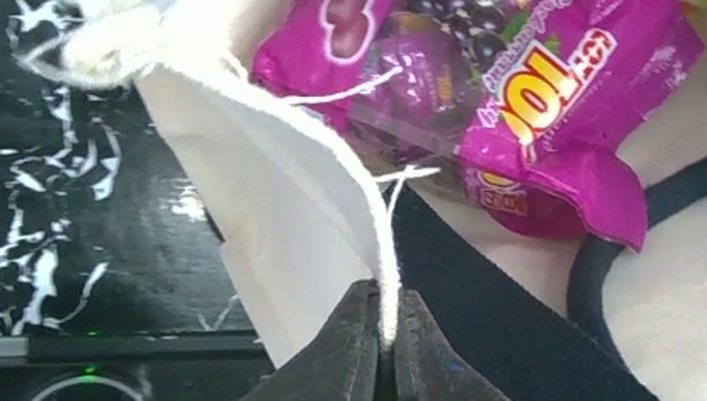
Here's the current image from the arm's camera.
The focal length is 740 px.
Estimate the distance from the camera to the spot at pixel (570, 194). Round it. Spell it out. eleven inches
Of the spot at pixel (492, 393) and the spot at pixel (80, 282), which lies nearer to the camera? the spot at pixel (492, 393)
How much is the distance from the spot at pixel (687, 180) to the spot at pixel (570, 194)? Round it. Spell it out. three inches
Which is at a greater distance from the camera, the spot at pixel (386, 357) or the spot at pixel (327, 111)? the spot at pixel (327, 111)
